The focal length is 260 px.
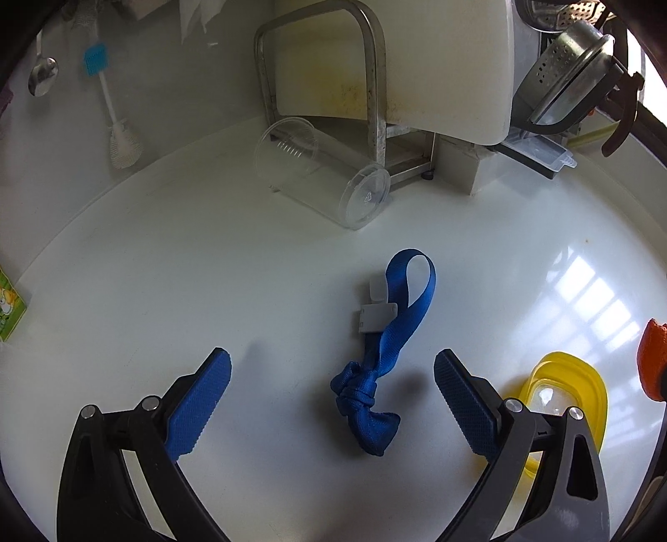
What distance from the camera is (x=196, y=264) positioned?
0.18 m

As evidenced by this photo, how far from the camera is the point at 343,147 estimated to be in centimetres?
17.5

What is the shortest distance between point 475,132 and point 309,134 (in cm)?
12.9

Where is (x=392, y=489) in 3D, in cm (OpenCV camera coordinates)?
(2.6, 9.5, 8.4)

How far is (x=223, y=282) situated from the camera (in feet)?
0.54

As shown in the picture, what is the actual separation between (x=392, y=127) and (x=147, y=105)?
0.29 metres

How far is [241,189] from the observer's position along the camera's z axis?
0.24 metres

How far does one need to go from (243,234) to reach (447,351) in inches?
6.57

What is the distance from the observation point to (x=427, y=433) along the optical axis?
10.0 centimetres

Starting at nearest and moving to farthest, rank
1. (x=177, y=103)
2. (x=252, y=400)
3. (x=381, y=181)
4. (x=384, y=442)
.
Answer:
(x=384, y=442) < (x=252, y=400) < (x=381, y=181) < (x=177, y=103)

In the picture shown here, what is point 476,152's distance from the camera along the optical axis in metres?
0.18

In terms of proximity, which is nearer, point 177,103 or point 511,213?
point 511,213

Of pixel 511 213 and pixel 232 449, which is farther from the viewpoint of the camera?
pixel 511 213

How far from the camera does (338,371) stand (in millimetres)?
124

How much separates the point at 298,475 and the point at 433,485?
63mm

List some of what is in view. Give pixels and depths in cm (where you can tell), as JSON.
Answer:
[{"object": "green pouch", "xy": [8, 309]}, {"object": "yellow lid", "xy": [563, 392]}, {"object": "white cutting board", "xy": [438, 63]}, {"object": "clear plastic cup", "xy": [321, 184]}, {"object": "knotted blue strap", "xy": [377, 375], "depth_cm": 11.0}, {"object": "white counter", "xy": [167, 292], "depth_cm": 16.3}]

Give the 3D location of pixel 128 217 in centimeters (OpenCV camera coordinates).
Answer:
(-26.5, -8.0, 24.4)

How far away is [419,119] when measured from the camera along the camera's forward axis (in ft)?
0.43
